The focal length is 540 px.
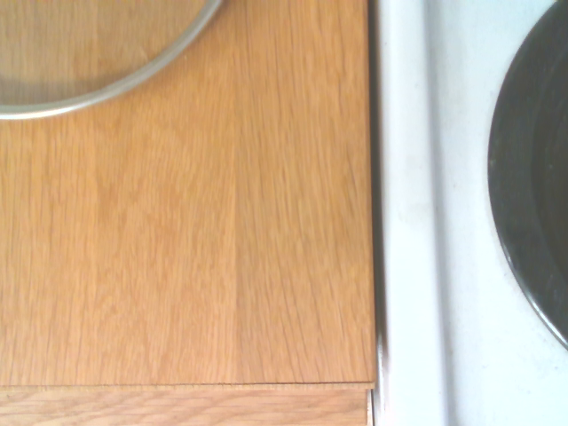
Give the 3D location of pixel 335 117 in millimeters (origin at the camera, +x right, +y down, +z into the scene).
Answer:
(19, -35, 206)

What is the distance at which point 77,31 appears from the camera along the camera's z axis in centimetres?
21.1

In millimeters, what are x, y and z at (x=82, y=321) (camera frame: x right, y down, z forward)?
(-77, 43, 205)

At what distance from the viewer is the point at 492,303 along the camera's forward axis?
207 millimetres

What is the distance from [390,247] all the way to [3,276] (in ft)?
0.487

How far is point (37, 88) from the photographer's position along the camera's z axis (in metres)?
0.211

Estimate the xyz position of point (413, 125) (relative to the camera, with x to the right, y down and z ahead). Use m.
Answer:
(0.050, -0.032, 0.209)

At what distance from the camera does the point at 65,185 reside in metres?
0.208

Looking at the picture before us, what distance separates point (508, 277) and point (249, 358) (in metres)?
0.103

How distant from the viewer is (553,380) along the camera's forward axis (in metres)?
0.205

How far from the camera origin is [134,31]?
21.0cm

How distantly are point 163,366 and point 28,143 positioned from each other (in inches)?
3.94

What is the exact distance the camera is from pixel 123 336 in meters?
0.204

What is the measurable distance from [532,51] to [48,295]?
0.206m

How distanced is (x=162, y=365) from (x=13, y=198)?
86 millimetres

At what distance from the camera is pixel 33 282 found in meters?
0.207

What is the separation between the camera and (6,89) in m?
0.212

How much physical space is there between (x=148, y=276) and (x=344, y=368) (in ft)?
0.266
